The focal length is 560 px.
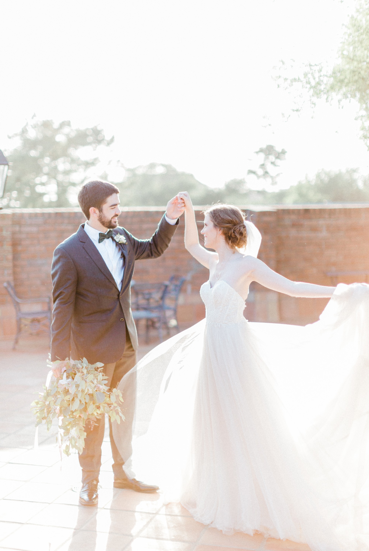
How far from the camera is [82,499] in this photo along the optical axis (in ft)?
11.0

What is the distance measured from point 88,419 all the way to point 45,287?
23.1 ft

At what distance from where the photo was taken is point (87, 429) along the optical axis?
11.1 feet

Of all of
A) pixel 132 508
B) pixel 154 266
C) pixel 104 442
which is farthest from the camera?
pixel 154 266

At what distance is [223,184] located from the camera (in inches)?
1527

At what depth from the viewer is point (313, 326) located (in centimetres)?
320

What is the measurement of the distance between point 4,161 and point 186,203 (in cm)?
170

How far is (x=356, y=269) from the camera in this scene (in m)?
11.1

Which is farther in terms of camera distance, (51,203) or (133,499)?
(51,203)

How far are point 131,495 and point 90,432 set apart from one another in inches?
19.3

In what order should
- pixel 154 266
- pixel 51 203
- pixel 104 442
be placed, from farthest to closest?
pixel 51 203, pixel 154 266, pixel 104 442

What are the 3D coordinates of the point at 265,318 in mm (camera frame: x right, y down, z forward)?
(1513, 807, 10445)

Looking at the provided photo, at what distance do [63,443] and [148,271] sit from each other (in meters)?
7.16

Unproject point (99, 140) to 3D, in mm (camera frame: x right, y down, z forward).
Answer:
(-4658, -7383, 30625)

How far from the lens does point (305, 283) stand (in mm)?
2895

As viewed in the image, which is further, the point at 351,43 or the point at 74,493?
the point at 351,43

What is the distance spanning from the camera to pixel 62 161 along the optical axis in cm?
3017

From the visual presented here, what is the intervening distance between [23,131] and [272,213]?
22418mm

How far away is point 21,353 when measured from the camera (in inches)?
340

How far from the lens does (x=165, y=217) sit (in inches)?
144

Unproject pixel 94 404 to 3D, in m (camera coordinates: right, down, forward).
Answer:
(-0.49, 0.71, 3.08)

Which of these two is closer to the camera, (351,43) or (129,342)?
(129,342)

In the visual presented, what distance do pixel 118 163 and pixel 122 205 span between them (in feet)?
14.6
